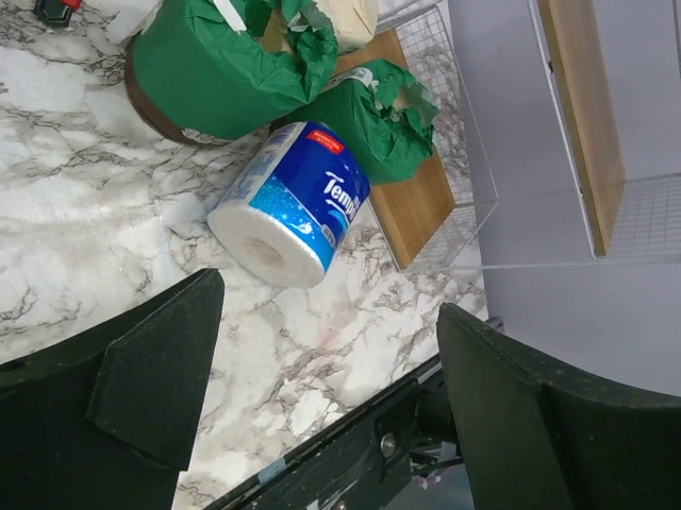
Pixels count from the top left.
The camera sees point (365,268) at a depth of 537 millimeters.
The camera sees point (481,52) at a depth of 740 millimeters.
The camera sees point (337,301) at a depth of 498 millimeters.
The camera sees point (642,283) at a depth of 647 millimeters.
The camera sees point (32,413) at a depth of 58 millimeters.
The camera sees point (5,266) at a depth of 271 millimeters.
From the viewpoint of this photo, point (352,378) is 511 millimeters away.
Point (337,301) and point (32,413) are 442 millimeters apart.
